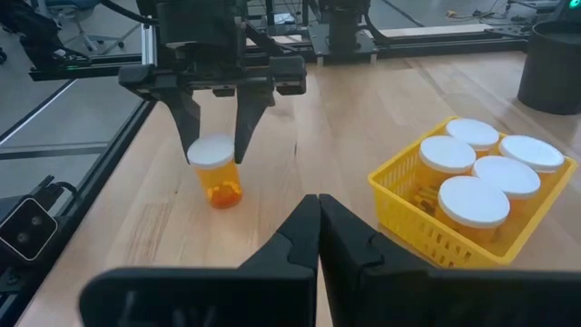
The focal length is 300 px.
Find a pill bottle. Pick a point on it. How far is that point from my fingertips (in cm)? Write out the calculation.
Where the fingertips would meet: at (317, 213), depth ≈ 10.9 cm
Pill bottle: at (211, 151), depth ≈ 28.4 cm
Ahead = object depth - fingertip depth = 28.4 - 10.9 = 17.5 cm
Right of the fingertips ≈ -8.6 cm
Down from the fingertips ≈ -3.0 cm
Straight-line distance = sqrt(ahead^2 + right^2 + down^2) = sqrt(17.5^2 + (-8.6)^2 + (-3.0)^2) = 19.7 cm
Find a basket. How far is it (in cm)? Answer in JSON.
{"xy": [452, 251], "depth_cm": 22.3}
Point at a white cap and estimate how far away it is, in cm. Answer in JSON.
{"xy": [475, 203], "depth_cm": 21.3}
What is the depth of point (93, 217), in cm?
31.4
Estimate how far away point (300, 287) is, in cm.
3.4
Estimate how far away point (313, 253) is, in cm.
6.5
